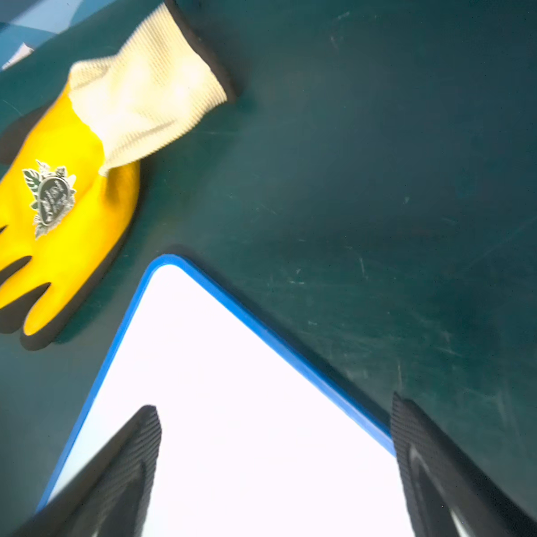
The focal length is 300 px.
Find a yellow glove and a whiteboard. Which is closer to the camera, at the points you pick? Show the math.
Yellow glove: pixel (37, 249), depth ≈ 18.6 cm
Whiteboard: pixel (275, 457), depth ≈ 14.6 cm
Depths: 14.6 < 18.6
Answer: whiteboard
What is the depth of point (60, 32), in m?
0.229
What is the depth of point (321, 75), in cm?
14.4
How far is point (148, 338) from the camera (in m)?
0.182
